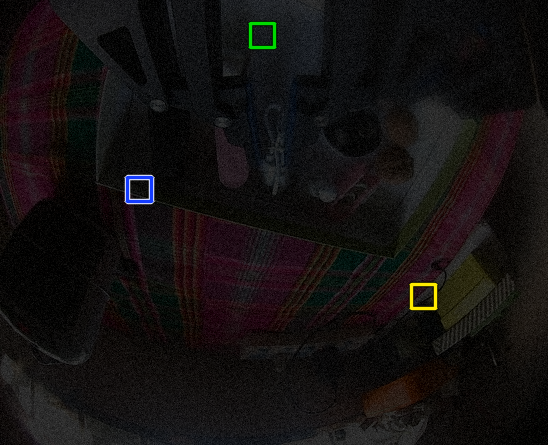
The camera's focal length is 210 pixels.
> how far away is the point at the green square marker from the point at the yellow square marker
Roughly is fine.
480 millimetres.
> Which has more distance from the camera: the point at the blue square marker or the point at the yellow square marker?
The point at the yellow square marker.
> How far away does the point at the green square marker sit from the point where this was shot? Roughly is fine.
91 millimetres.
